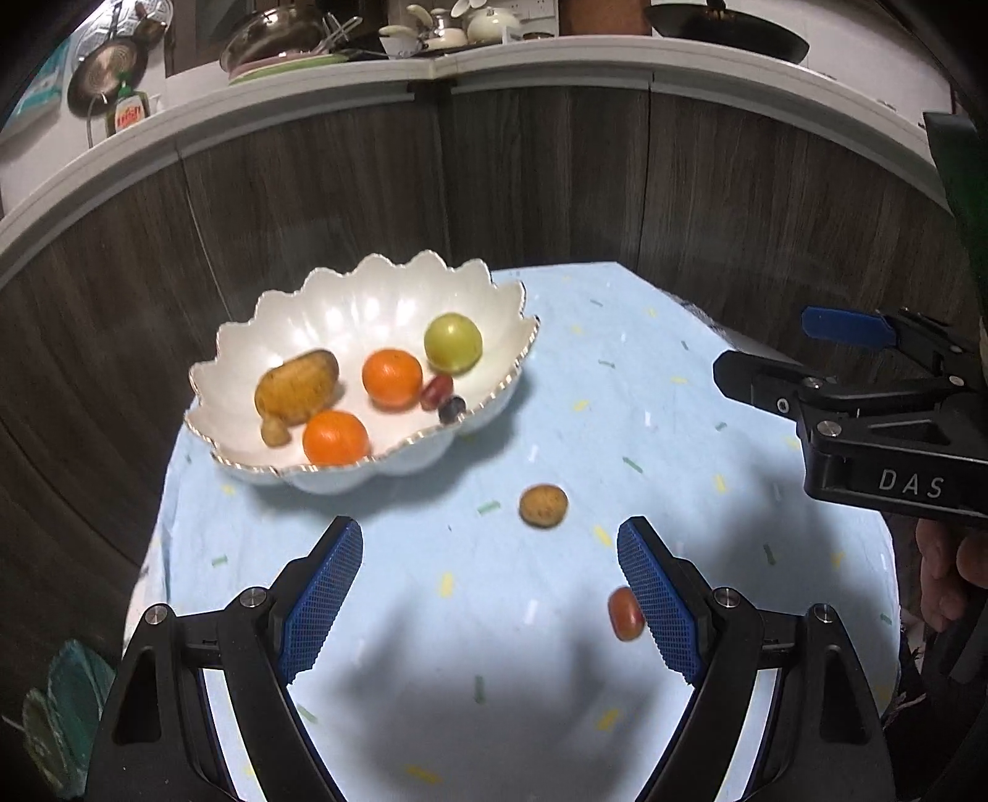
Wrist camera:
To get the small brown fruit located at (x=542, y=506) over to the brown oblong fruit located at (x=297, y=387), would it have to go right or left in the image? Left.
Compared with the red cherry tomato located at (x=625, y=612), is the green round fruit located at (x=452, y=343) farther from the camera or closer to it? Farther.
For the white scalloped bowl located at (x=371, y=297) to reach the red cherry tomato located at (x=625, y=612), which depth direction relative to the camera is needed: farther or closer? Closer.
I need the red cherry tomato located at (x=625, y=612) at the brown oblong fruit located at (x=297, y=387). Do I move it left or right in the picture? Left.
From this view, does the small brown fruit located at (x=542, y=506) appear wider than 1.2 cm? Yes.
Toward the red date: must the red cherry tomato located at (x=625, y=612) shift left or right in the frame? Left.
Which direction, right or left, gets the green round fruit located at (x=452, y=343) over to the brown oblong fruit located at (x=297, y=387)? Left.
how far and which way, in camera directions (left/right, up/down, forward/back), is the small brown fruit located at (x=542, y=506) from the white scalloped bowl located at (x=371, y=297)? Right: 15.3 cm, down: 17.8 cm, back: 16.0 cm.
